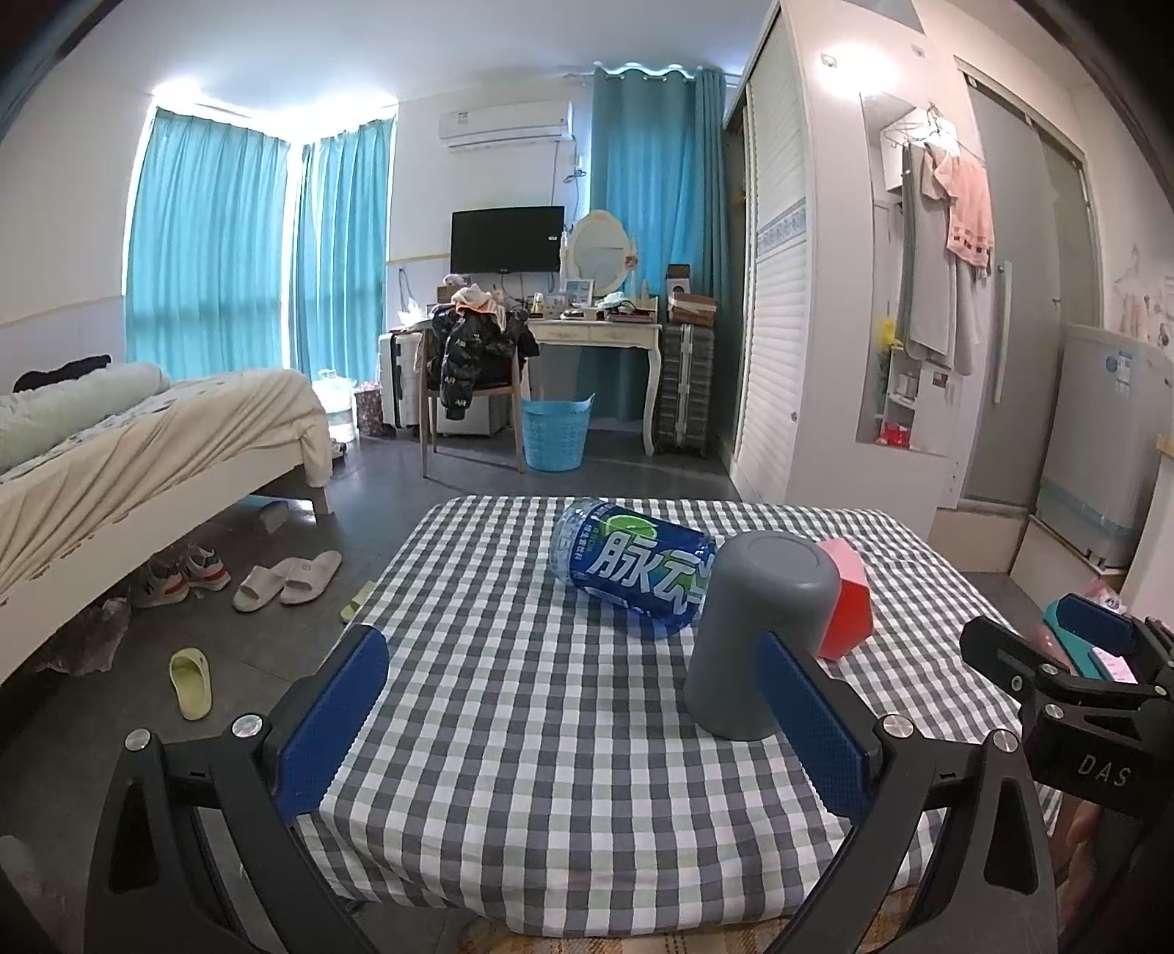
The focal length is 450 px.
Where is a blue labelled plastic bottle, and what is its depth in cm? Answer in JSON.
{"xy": [646, 564], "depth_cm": 29.2}
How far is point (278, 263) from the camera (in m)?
2.564
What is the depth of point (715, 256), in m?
2.251
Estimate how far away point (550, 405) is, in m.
2.081
